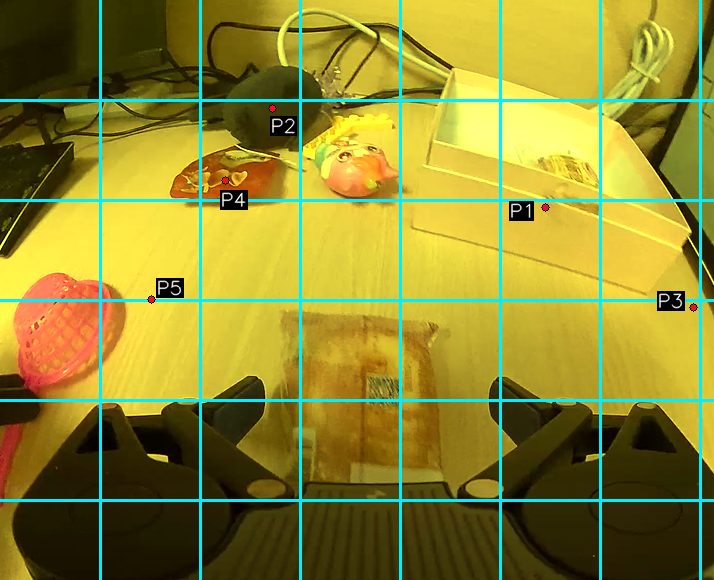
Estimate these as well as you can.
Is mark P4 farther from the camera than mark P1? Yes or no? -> yes
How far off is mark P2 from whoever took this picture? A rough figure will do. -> I'd estimate 274mm.
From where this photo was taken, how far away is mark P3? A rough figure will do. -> Estimated at 219mm.
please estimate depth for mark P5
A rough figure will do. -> Maybe 201mm.
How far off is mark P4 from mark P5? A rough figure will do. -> 103mm or so.
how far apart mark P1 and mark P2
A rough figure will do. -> ~222mm
